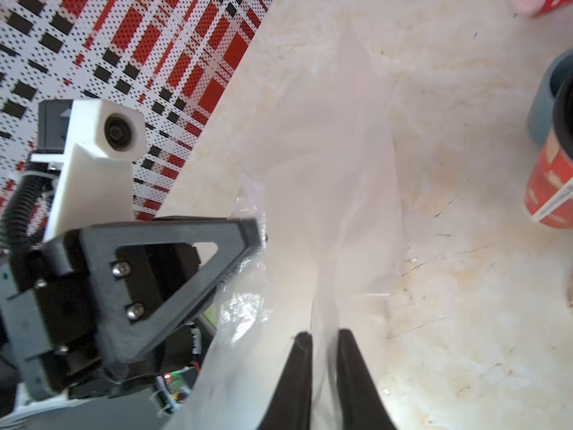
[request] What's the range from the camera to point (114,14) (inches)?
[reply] Approximately 18.5 in
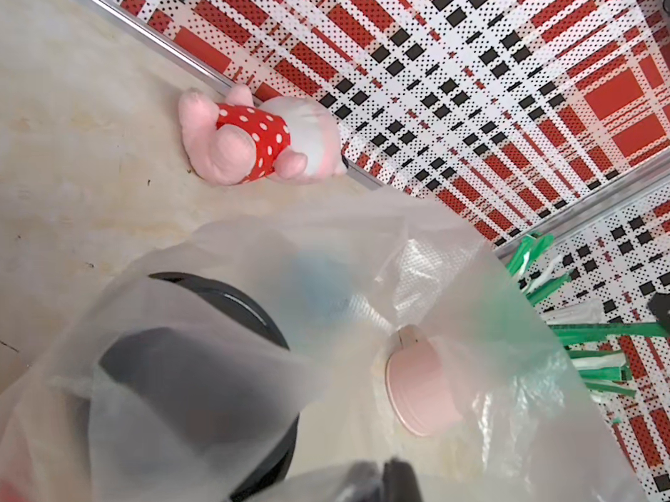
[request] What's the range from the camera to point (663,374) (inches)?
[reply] Approximately 28.0 in
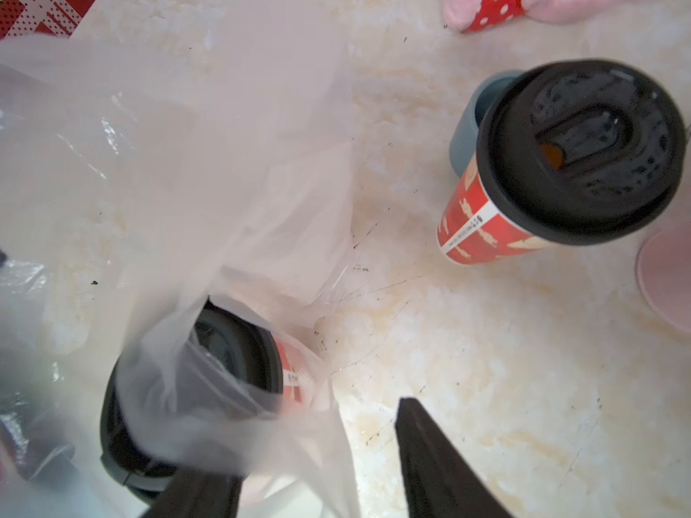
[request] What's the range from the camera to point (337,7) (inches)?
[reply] Approximately 15.1 in
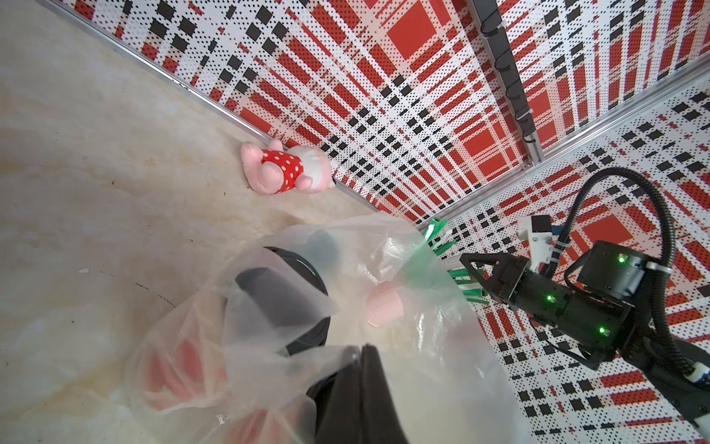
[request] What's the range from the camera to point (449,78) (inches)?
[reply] Approximately 21.5 in
